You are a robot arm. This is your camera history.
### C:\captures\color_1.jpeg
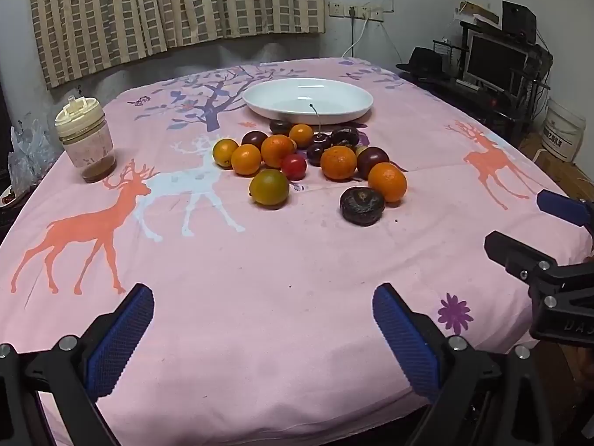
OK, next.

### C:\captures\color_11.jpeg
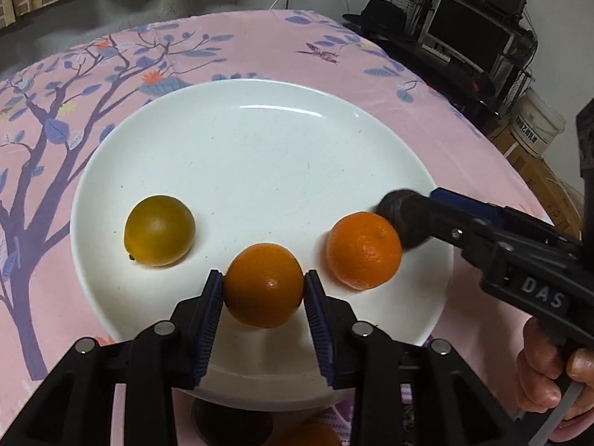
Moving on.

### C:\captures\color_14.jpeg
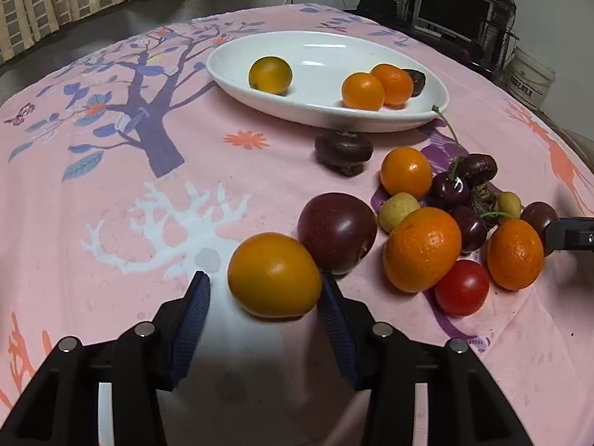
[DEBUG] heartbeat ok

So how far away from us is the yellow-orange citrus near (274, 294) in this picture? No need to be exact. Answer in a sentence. Relative to the camera, the yellow-orange citrus near (274, 294) sits at a depth of 100 mm.
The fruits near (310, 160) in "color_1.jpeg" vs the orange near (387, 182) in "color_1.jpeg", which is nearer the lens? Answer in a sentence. Of the fruits near (310, 160) in "color_1.jpeg" and the orange near (387, 182) in "color_1.jpeg", nearest the camera position is the orange.
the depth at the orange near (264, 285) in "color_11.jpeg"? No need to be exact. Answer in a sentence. Along the camera's viewing axis, the orange near (264, 285) in "color_11.jpeg" is 104 mm out.
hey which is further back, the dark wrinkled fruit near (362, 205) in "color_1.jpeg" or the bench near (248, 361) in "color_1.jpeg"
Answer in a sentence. Of the dark wrinkled fruit near (362, 205) in "color_1.jpeg" and the bench near (248, 361) in "color_1.jpeg", the one sitting further away is the dark wrinkled fruit.
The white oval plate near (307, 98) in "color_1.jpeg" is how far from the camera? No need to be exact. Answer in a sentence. The estimated depth of the white oval plate near (307, 98) in "color_1.jpeg" from the camera is 541 mm.
